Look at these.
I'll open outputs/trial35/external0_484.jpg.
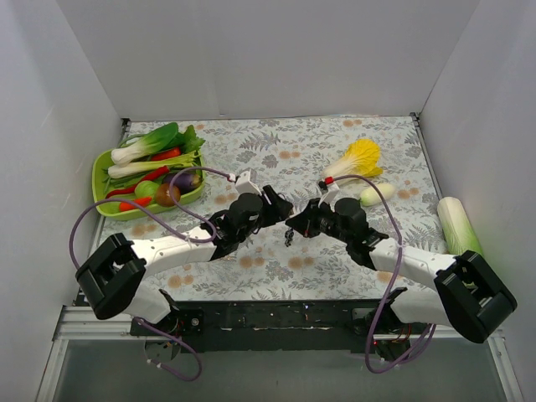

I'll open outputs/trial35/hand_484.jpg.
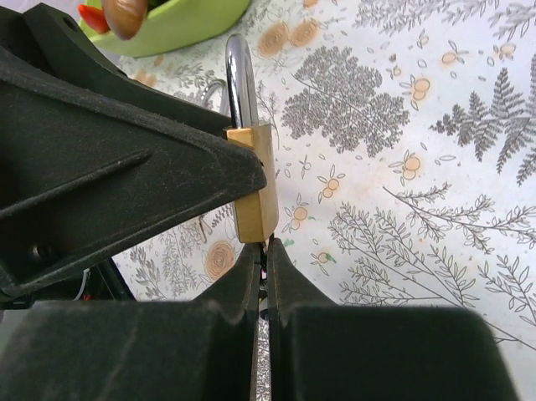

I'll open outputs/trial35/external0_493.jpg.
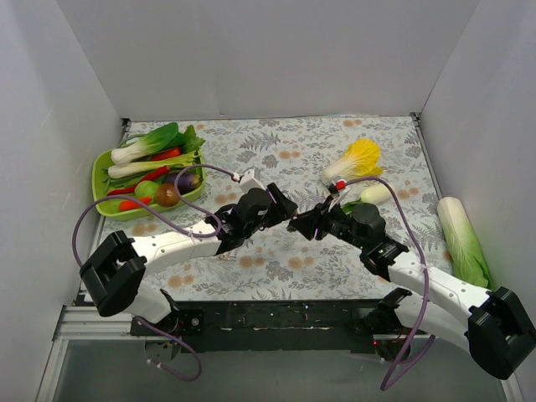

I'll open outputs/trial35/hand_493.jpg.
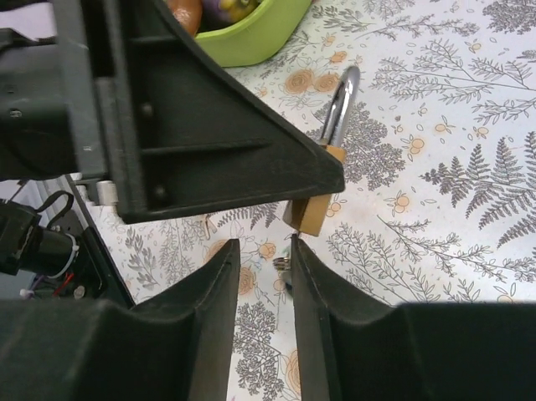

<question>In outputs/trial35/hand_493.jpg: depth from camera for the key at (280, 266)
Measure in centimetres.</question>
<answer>31.5 cm</answer>
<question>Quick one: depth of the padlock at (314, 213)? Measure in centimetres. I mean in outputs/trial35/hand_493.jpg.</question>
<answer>14.1 cm</answer>
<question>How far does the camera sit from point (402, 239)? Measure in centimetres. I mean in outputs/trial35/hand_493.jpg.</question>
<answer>27.5 cm</answer>
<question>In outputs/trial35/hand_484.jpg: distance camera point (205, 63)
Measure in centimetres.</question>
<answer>41.9 cm</answer>
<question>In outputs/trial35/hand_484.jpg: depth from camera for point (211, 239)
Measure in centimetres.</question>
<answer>33.4 cm</answer>
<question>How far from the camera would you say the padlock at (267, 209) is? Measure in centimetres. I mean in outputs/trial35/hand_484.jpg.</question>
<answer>12.1 cm</answer>
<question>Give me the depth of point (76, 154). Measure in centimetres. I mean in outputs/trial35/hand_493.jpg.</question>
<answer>11.7 cm</answer>
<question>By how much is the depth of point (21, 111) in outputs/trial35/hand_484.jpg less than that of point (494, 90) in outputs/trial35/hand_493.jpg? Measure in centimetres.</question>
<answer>19.7 cm</answer>
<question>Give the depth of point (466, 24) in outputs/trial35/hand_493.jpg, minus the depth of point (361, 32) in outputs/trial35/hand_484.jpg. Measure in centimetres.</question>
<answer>5.4 cm</answer>
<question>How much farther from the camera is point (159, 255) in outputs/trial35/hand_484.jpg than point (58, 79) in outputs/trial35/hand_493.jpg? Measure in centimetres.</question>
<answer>25.5 cm</answer>
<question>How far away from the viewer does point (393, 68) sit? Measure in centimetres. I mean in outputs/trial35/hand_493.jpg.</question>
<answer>35.4 cm</answer>
